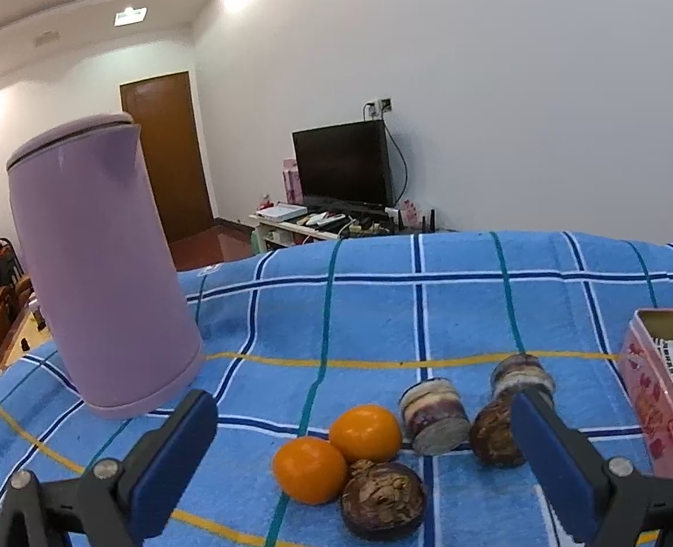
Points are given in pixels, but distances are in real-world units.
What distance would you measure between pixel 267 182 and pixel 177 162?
174.8cm

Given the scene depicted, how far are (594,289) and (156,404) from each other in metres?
0.390

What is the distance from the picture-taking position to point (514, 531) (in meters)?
0.121

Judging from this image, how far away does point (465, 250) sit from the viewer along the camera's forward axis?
1.023ft

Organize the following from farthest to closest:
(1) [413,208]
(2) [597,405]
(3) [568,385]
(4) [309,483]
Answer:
1. (1) [413,208]
2. (3) [568,385]
3. (2) [597,405]
4. (4) [309,483]

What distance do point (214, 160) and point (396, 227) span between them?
3096 mm

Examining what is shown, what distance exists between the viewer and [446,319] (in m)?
0.278

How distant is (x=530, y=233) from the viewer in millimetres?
310

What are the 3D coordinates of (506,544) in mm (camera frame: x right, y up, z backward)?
(78, -128, -116)

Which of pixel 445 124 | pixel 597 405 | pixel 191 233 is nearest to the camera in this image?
pixel 597 405

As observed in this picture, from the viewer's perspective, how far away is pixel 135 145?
0.222 meters

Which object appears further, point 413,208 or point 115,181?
point 413,208

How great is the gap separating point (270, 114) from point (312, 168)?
861mm

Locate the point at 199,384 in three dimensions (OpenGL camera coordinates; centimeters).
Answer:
(-11.8, -9.3, -27.5)

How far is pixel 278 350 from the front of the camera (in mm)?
302

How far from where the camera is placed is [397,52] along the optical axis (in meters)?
1.489

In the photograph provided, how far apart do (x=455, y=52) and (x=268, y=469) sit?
1615 millimetres

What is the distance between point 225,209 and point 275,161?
4.965 ft

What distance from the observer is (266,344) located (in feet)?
1.017

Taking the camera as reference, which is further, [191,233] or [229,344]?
[191,233]

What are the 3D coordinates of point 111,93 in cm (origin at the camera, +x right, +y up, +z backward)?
(-266.1, 212.0, -313.0)

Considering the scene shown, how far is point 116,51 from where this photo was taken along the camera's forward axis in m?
2.984
